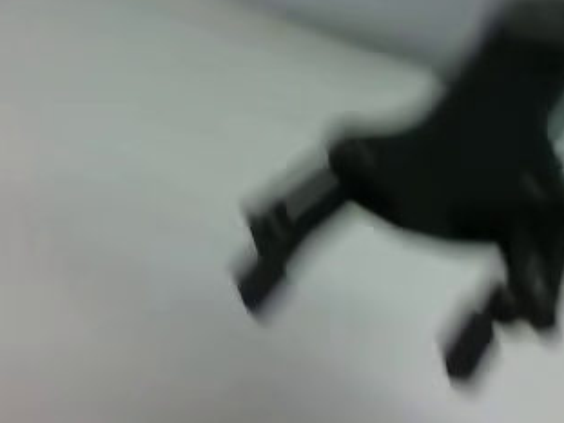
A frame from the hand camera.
Quick one: depth of the point at (x=280, y=22)? Answer: 0.773 m
Quick one: depth of the point at (x=155, y=342)? Answer: 0.514 m
Quick one: depth of the point at (x=71, y=293)? Answer: 0.525 m
Quick one: depth of the point at (x=122, y=133)? Answer: 0.631 m
Quick one: depth of the point at (x=22, y=44)? Answer: 0.679 m
Quick one: depth of the point at (x=11, y=73)? Answer: 0.652 m
What's the z-distance of the point at (x=347, y=293) from the camera? Answer: 0.570 m
What distance is there between the point at (x=22, y=44) and the point at (x=280, y=22)? Answer: 0.187 m
